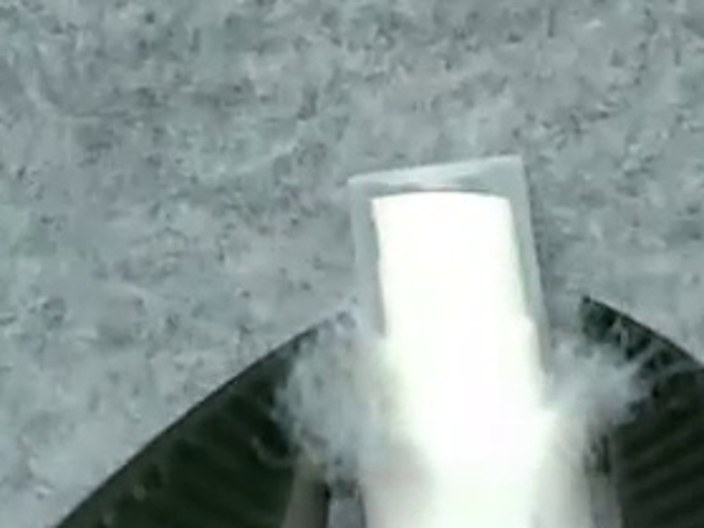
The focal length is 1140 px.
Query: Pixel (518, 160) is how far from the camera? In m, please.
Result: 0.121
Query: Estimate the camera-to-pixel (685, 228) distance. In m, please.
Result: 0.120
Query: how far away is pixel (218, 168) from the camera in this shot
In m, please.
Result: 0.128
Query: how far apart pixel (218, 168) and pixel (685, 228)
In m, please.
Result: 0.052
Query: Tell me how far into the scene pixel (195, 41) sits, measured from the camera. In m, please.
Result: 0.125
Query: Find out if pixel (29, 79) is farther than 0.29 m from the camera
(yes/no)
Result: no
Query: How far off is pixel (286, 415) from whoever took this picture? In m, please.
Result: 0.118
